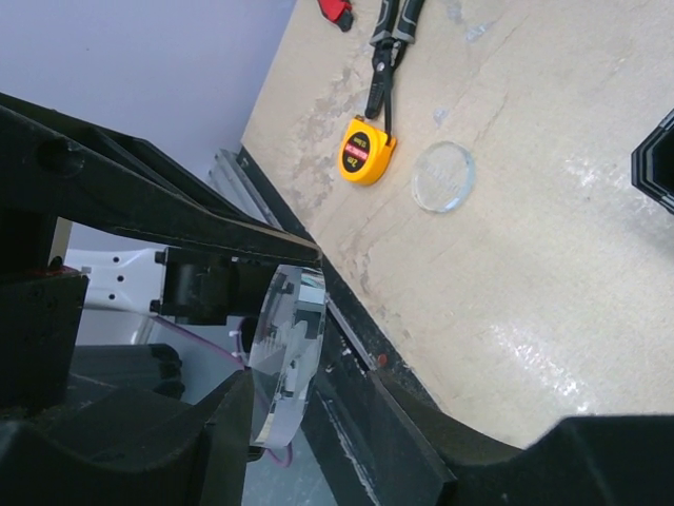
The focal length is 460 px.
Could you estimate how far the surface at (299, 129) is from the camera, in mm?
566 mm.
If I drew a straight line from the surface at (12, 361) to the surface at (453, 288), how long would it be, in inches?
11.8 in.
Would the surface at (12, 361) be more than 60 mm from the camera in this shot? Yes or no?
Yes.
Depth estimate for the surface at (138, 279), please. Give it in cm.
42.4 cm.
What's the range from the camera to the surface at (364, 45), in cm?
48.8 cm.
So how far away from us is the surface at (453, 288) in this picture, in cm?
36.4 cm.
